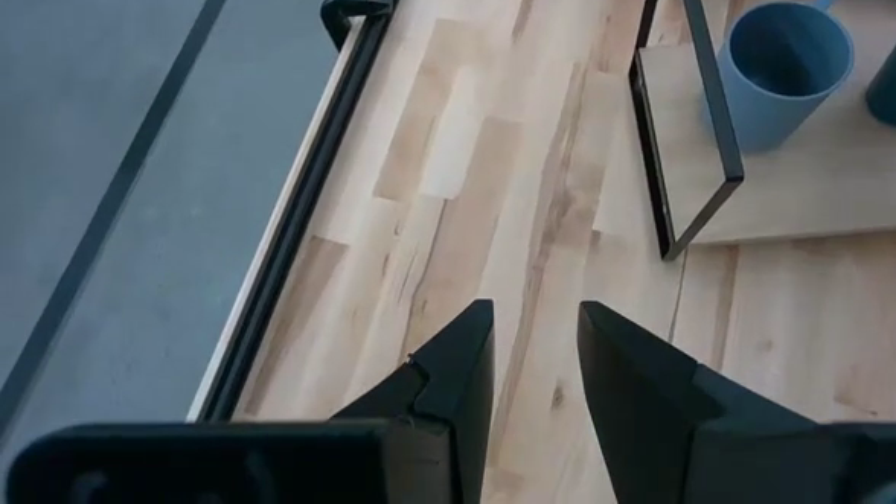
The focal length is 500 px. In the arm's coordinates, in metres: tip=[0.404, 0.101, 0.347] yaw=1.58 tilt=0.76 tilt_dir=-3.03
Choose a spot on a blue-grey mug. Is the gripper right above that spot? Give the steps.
Blue-grey mug: at (787, 49)
Where the gripper would land: (545, 415)
Offset right in the image ≈ 0.204 m
Offset up in the image ≈ 0.266 m
Image right, in the arm's axes = (cos(yaw), sin(yaw)) = (cos(1.58), sin(1.58)) = (-0.009, 1.000)
Image up, in the arm's axes = (-sin(yaw), cos(yaw)) = (-1.000, -0.009)
Move = offset right × image right + offset up × image up = 0.204 × (-0.009, 1.000) + 0.266 × (-1.000, -0.009) = (-0.268, 0.202) m
Goal = tip + move = (0.404, 0.101) + (-0.268, 0.202) = (0.136, 0.303) m
Distance to move = √((-0.268)² + 0.202²) = 0.336 m
Lined up (within 0.02 m)? 0.336 ≥ 0.02, so no
